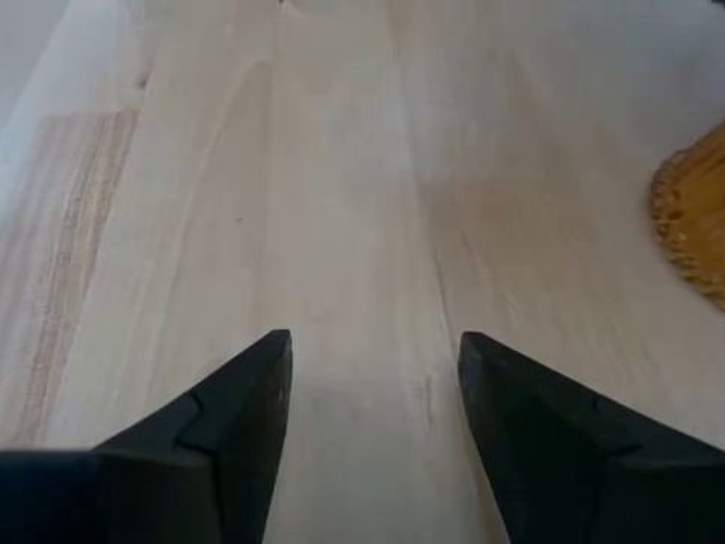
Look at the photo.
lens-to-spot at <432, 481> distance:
10.2 cm
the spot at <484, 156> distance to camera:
15.7 cm
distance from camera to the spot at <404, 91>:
17.6 cm
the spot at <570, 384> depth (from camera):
8.1 cm
